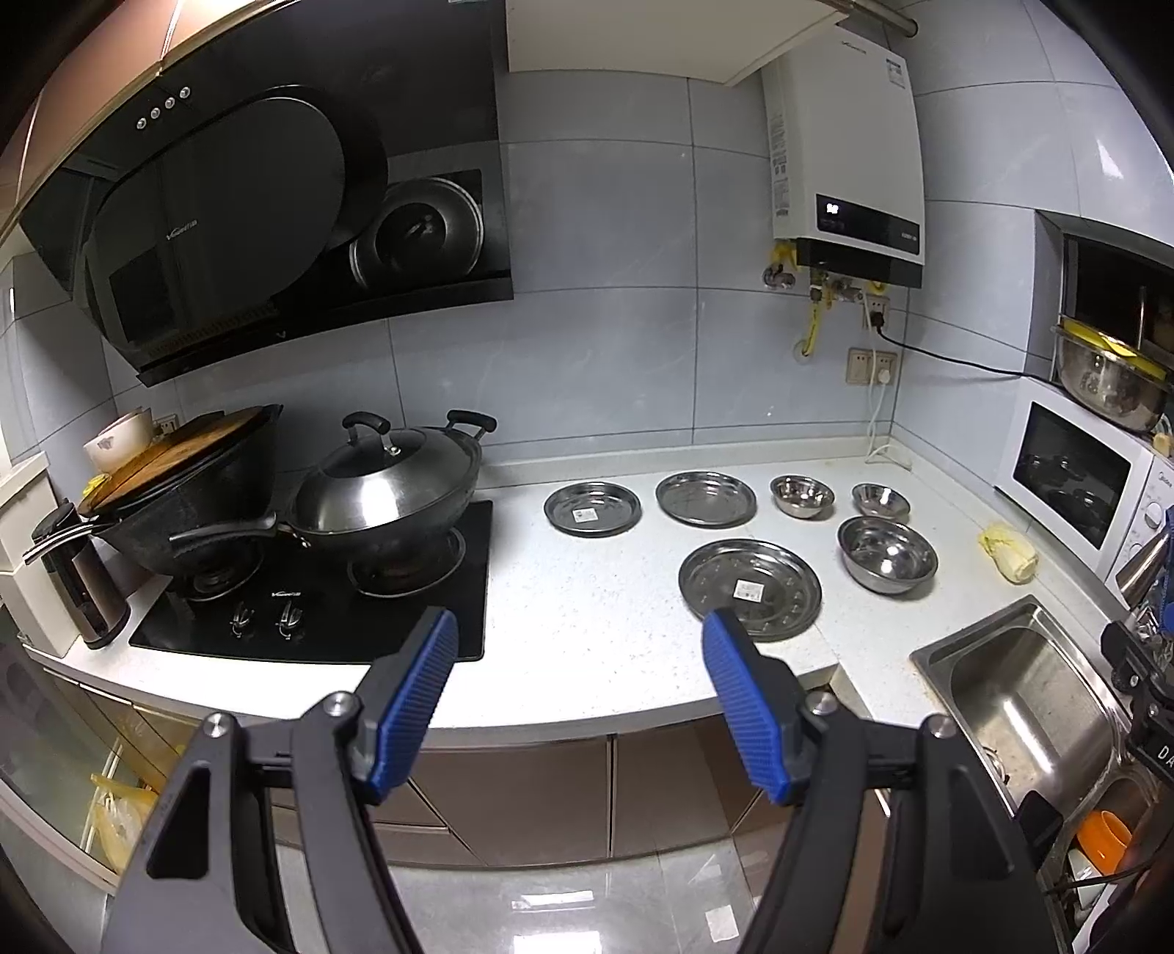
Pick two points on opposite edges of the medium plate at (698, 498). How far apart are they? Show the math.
Physical span: about 18.1 cm
Edge pixels: (656, 497), (756, 501)
Span in the image = sqrt((756 - 656)^2 + (501 - 497)^2) = 100 px
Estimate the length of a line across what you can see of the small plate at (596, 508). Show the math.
Physical span: about 16.5 cm
Edge pixels: (544, 509), (640, 509)
Span in the image = 640 - 544 = 96 px
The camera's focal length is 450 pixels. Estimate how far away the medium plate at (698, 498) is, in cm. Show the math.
Distance = focal length * physical span / span in the image = 450 * 18.1 / 100 = 81.5 cm
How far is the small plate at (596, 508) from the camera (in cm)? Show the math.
Distance = focal length * physical span / span in the image = 450 * 16.5 / 96 = 77.3 cm
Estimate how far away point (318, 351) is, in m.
0.703
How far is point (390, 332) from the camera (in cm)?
71.5
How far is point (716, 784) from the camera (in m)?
0.566
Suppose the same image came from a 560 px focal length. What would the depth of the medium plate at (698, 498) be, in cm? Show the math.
Distance = focal length * physical span / span in the image = 560 * 18.1 / 100 = 101.4 cm
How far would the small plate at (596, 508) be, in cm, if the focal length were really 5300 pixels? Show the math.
Distance = focal length * physical span / span in the image = 5300 * 16.5 / 96 = 910.9 cm
